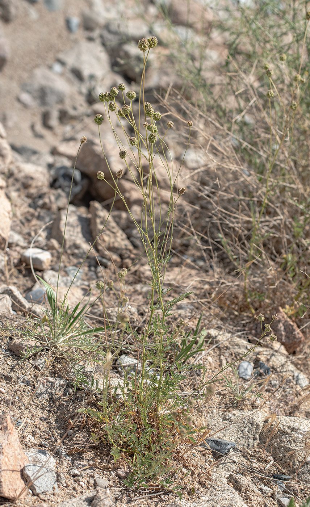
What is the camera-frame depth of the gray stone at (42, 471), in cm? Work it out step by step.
Opposite edges: (37, 449), (37, 494)
Real size across the line of sight: about 17.0 cm
Apparent size = 494 - 449 = 45 px
Focal length: about 390 px
Distance from the camera = focal length * real size / apparent size = 390 * 17.0 / 45 = 147.3 cm
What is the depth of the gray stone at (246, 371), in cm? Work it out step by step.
Opposite edges: (246, 361), (246, 379)
Real size across the line of sight: about 10.7 cm
Apparent size = 379 - 361 = 18 px
Distance from the camera = focal length * real size / apparent size = 390 * 10.7 / 18 = 231.8 cm
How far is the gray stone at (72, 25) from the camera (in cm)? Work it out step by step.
Opposite edges: (72, 16), (72, 33)
Real size across the line of sight: about 22.1 cm
Apparent size = 33 - 16 = 17 px
Distance from the camera = focal length * real size / apparent size = 390 * 22.1 / 17 = 507.0 cm
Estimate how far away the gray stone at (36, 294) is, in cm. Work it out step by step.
Opposite edges: (36, 282), (36, 303)
Real size across the line of sight: about 13.1 cm
Apparent size = 303 - 282 = 21 px
Distance from the camera = focal length * real size / apparent size = 390 * 13.1 / 21 = 243.3 cm
